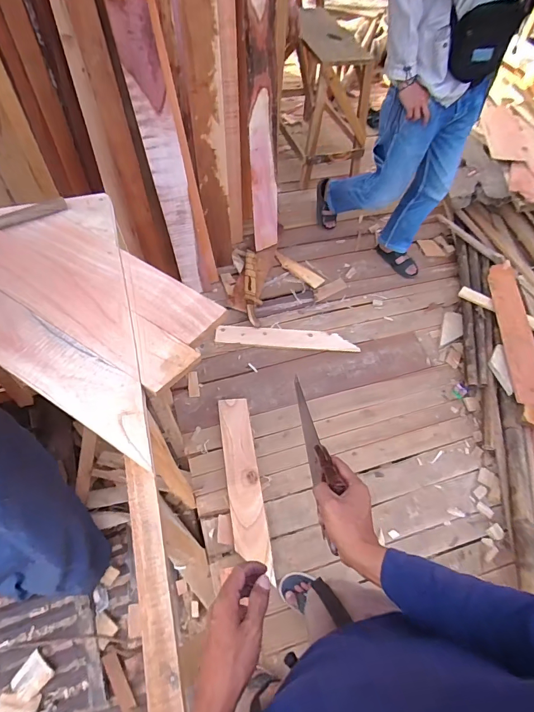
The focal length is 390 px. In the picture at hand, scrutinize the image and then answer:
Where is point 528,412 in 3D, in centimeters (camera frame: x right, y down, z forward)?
(98.8, 21.4, 145.7)

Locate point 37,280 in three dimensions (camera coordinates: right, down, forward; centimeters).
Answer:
(-49.9, -16.4, 83.7)

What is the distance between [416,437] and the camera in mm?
1537

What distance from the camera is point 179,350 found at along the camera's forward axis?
2.518ft

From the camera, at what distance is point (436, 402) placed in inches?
63.05

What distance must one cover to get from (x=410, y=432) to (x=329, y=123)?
201.0 cm

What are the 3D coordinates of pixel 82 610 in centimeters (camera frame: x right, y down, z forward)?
(-73.4, 101.2, 153.3)

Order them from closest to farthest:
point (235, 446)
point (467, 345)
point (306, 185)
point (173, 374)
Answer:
point (173, 374) < point (235, 446) < point (467, 345) < point (306, 185)

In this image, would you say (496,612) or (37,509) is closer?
(496,612)

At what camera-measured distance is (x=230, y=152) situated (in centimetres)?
164.6

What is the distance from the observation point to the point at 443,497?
1401 millimetres

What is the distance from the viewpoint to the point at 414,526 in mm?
1373

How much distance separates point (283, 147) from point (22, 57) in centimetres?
137.2

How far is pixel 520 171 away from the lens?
205.2 centimetres

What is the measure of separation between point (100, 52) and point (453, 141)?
1.28 meters

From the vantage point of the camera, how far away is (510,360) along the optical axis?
1570 millimetres

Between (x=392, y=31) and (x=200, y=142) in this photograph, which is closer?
(x=392, y=31)

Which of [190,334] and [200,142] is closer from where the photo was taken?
[190,334]

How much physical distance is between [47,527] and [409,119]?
1.72 metres

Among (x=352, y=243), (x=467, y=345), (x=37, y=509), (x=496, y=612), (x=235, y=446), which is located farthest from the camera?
(x=352, y=243)

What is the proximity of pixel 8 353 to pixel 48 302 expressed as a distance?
0.13 m

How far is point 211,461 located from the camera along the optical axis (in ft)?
4.68

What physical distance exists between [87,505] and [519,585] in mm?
1579
